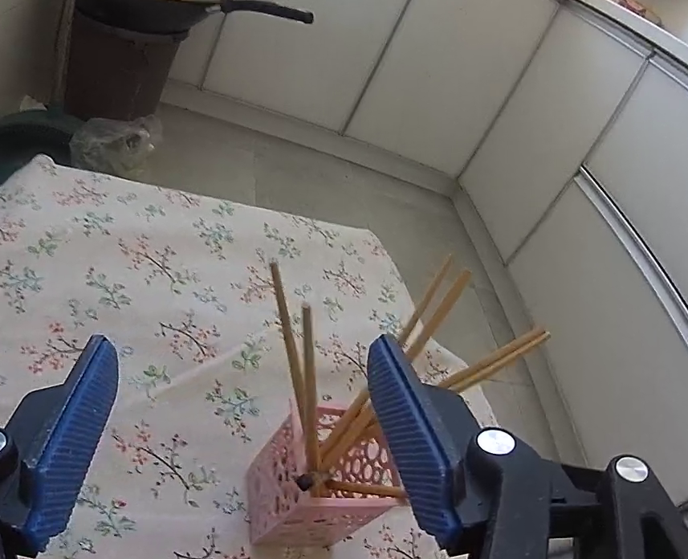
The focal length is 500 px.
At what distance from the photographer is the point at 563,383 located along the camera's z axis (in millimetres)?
963

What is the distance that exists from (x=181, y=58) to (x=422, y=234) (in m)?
0.772

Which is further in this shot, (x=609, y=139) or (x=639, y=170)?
(x=609, y=139)

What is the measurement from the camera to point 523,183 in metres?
1.205

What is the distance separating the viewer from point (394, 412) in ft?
0.340

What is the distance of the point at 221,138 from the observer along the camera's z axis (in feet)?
3.956

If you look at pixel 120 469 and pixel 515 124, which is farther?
pixel 515 124

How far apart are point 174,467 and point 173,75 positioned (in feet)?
3.454

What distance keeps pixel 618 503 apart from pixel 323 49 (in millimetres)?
1222

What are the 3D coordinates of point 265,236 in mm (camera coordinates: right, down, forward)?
(-89, -49, 555)

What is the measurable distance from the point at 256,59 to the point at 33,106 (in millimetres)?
559

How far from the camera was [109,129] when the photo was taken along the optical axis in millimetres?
723

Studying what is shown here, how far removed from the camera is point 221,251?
508mm

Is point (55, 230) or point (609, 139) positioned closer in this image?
point (55, 230)

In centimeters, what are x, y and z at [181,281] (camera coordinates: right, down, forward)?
(-15.4, 0.3, 45.4)

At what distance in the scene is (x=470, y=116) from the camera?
132.9 cm

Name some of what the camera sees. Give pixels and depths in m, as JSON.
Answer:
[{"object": "pink perforated holder", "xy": [315, 482], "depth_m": 0.276}, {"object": "floral tablecloth", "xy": [102, 277], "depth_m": 0.413}]

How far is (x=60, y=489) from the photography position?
7.0cm
